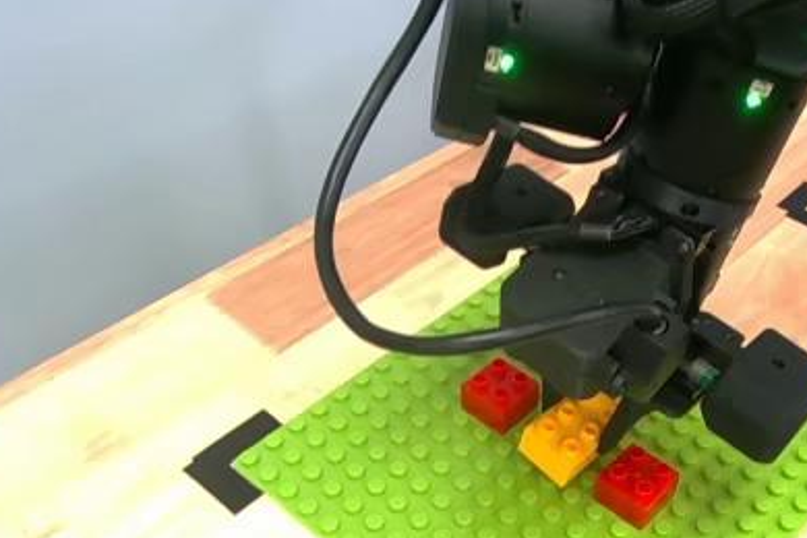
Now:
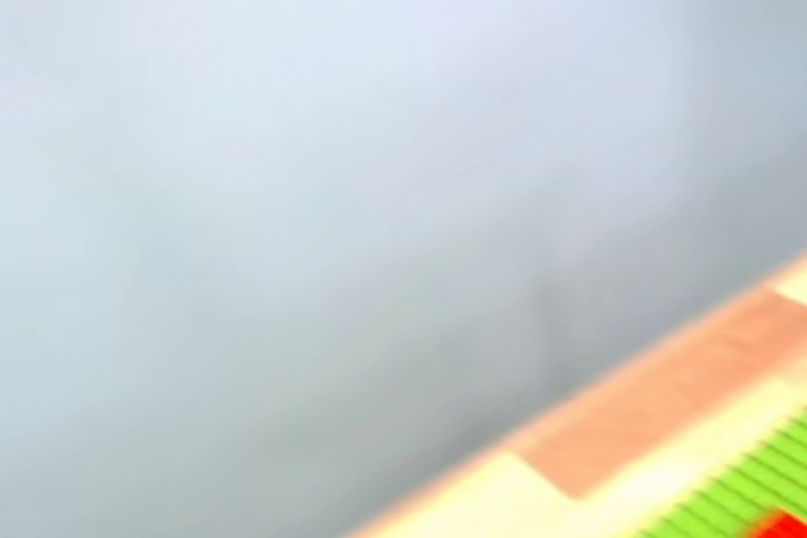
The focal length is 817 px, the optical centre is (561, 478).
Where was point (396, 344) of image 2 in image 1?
[61, 172]
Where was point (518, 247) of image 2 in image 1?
[215, 67]
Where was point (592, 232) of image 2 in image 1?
[306, 61]
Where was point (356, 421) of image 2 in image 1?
[14, 265]
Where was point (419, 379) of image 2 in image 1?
[95, 219]
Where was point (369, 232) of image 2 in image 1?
[7, 18]
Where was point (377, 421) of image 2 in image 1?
[43, 266]
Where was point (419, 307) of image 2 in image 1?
[88, 127]
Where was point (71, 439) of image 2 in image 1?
out of view
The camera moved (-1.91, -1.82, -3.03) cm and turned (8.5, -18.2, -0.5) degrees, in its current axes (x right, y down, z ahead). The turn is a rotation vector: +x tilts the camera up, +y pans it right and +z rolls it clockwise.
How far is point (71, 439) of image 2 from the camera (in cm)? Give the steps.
In image 1: out of view, so can't triangulate
Depth: about 89.4 cm
